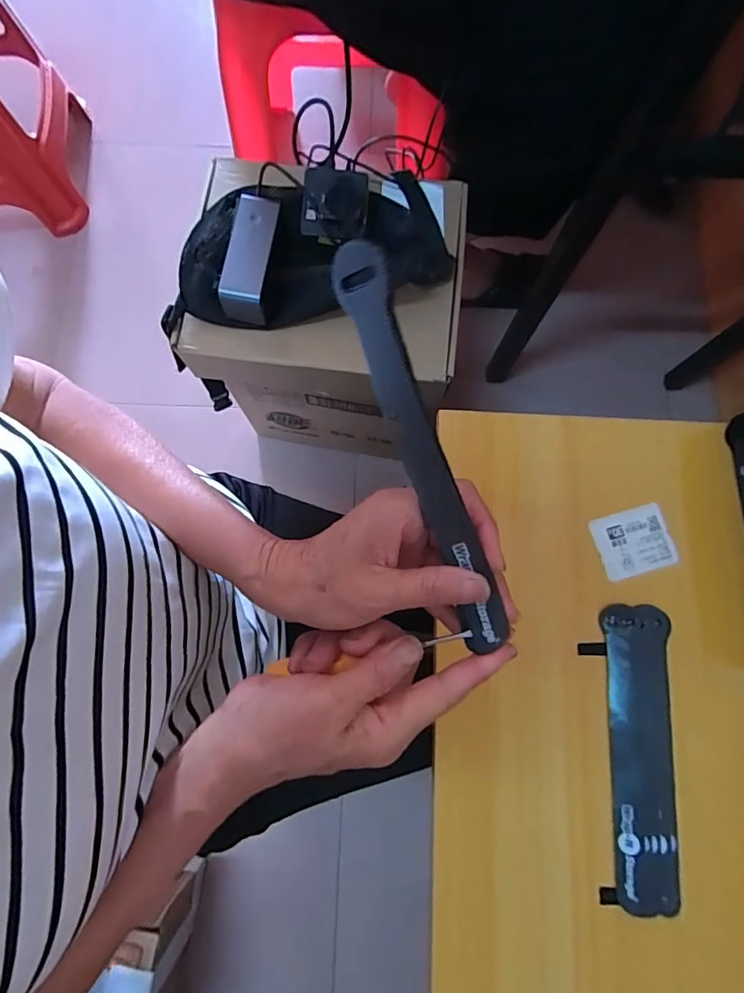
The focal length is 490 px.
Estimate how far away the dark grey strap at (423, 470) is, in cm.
21.5
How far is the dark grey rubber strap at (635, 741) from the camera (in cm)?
34.8
